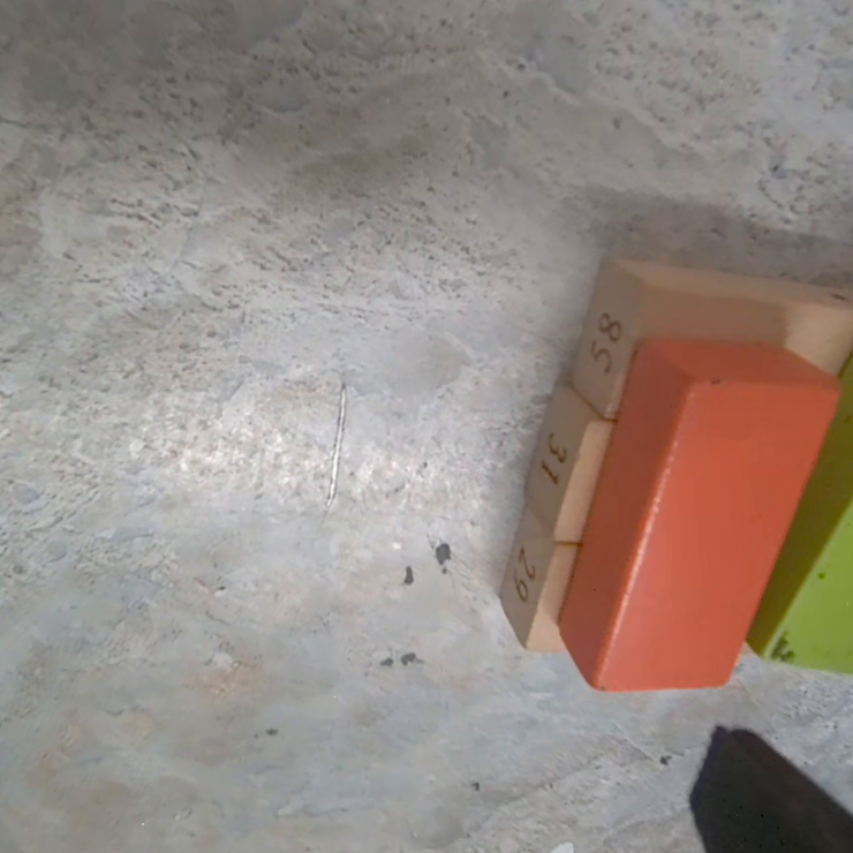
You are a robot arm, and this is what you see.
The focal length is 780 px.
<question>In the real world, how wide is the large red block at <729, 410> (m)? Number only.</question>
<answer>0.034</answer>
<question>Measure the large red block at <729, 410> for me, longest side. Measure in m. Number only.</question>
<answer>0.063</answer>
